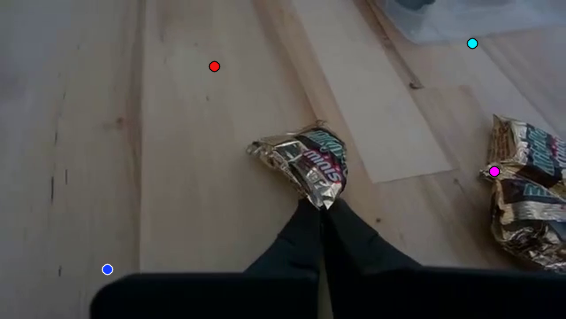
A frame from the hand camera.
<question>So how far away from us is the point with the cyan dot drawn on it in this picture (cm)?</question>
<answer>Approximately 18.6 cm</answer>
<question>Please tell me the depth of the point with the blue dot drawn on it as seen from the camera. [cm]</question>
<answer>Approximately 9.3 cm</answer>
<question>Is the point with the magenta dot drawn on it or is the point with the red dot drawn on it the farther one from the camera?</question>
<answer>The point with the red dot drawn on it</answer>
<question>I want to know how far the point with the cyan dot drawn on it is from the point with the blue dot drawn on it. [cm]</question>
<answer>Approximately 23.2 cm</answer>
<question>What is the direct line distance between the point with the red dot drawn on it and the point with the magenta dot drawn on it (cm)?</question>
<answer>Approximately 14.1 cm</answer>
